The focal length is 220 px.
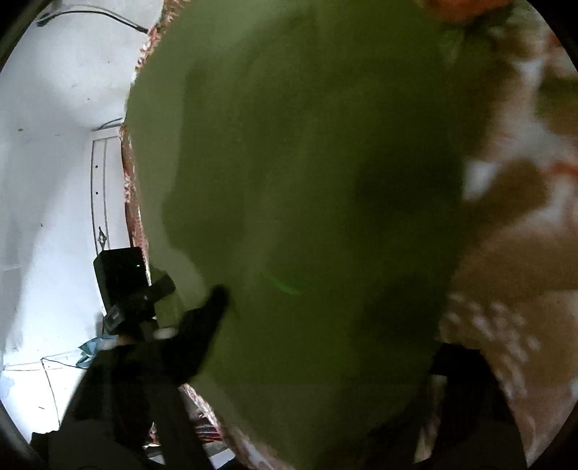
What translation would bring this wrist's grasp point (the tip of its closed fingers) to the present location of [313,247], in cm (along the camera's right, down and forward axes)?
(1.0, -3.0, -2.3)

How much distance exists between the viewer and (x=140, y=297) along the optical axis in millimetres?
201

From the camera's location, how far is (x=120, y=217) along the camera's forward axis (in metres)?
0.90

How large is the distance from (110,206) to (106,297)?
3.184 feet

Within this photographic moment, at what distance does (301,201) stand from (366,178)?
0.113 feet

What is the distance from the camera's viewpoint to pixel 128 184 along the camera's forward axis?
0.80m

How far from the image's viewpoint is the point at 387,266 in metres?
0.08

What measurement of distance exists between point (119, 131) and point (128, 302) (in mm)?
1136

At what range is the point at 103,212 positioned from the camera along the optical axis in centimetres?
85.6

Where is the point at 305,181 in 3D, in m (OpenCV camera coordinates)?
(0.007, -0.025, 0.102)

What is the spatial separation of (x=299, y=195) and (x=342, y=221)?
0.083ft

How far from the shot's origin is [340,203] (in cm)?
9.3

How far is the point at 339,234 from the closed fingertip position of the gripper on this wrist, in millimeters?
53

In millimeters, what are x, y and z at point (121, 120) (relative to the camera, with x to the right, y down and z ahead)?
(-876, -592, 797)

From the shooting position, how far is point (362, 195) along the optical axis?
0.09 meters

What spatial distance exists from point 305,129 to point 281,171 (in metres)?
0.03

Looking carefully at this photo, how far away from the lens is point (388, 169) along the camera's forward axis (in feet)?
0.25

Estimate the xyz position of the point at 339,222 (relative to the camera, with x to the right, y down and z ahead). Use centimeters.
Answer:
(2.2, -0.5, 9.5)

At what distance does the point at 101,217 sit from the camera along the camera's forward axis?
2.798 ft

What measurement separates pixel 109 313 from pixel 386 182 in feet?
1.04
